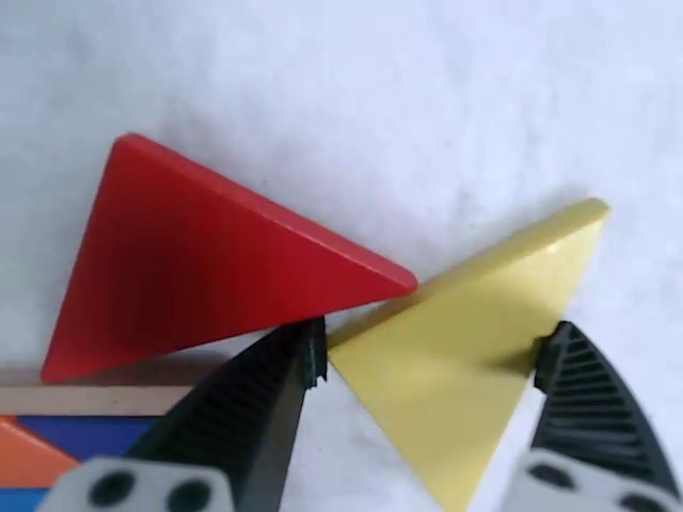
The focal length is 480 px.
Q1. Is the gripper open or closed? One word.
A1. Open

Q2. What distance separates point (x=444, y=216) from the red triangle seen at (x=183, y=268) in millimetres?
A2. 60 millimetres

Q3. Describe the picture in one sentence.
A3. A gripper's two black ridged fingers are on either side of a yellow triangle, next to a red triangle on a pale surface, with orange and blue pieces at the bottom left.

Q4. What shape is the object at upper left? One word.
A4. Triangle

